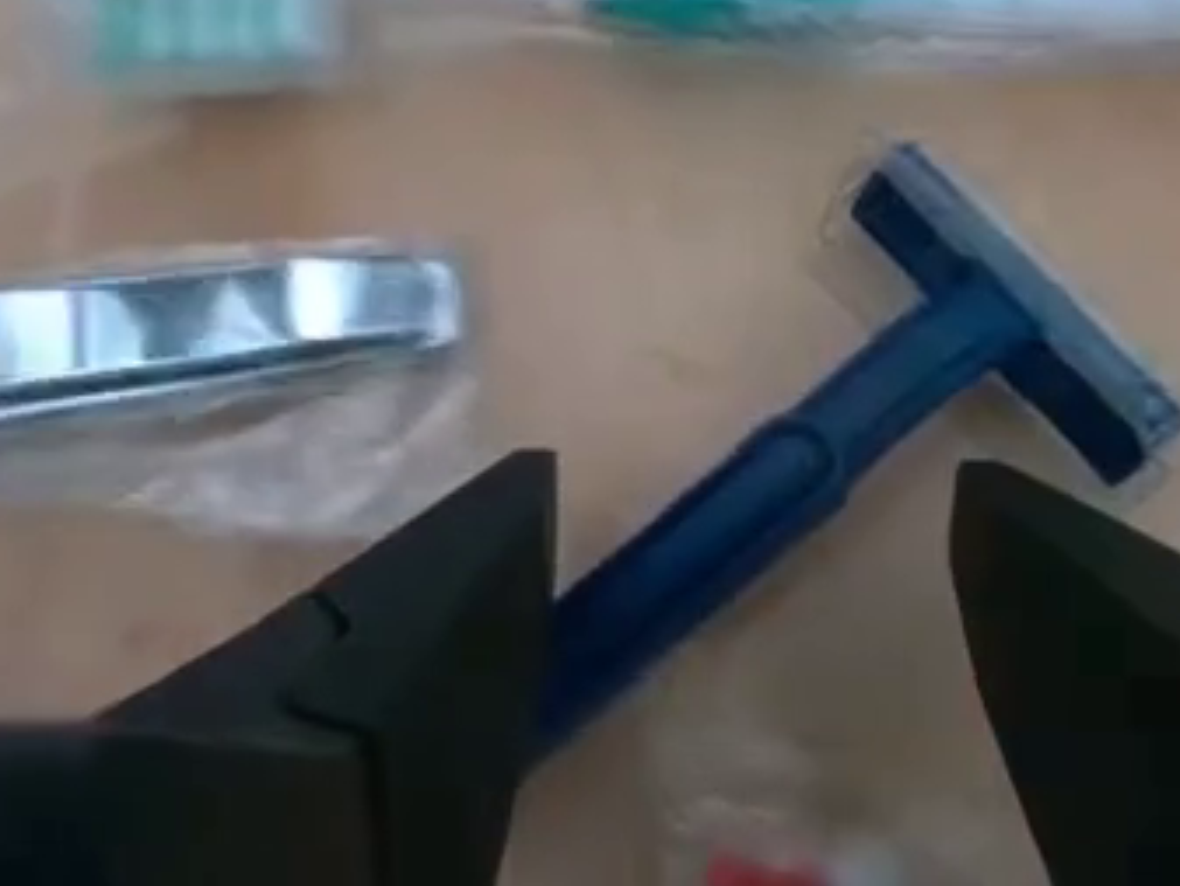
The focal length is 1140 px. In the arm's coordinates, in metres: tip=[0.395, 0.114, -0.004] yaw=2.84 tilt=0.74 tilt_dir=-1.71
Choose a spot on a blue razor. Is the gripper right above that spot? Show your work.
Blue razor: pixel (919, 379)
Where the gripper would land: (779, 495)
Error right in the image ≈ 0.013 m
Error up in the image ≈ 0.010 m
Image right, in the arm's axes = (cos(yaw), sin(yaw)) = (cos(2.84), sin(2.84)) = (-0.955, 0.297)
Image up, in the arm's axes = (-sin(yaw), cos(yaw)) = (-0.297, -0.955)
Move = error right × image right + error up × image up = 0.013 × (-0.955, 0.297) + 0.010 × (-0.297, -0.955) = (-0.015, -0.006) m
New position = tip + move = (0.395, 0.114) + (-0.015, -0.006) = (0.380, 0.108) m
Length of the move = √((-0.015)² + (-0.006)²) = 0.016 m
Lined up (within 0.02 m)? 0.016 < 0.02, so yes
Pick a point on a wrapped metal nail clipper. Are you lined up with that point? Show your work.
Wrapped metal nail clipper: pixel (120, 334)
Where the gripper would land: (779, 495)
Error right in the image ≈ -0.072 m
Error up in the image ≈ 0.019 m
Image right, in the arm's axes = (cos(yaw), sin(yaw)) = (cos(2.84), sin(2.84)) = (-0.955, 0.297)
Image up, in the arm's axes = (-sin(yaw), cos(yaw)) = (-0.297, -0.955)
Move = error right × image right + error up × image up = -0.072 × (-0.955, 0.297) + 0.019 × (-0.297, -0.955) = (0.063, -0.040) m
New position = tip + move = (0.395, 0.114) + (0.063, -0.040) = (0.458, 0.074) m
Length of the move = √(0.063² + (-0.040)²) = 0.075 m
Lined up (within 0.02 m)? 0.075 ≥ 0.02, so no
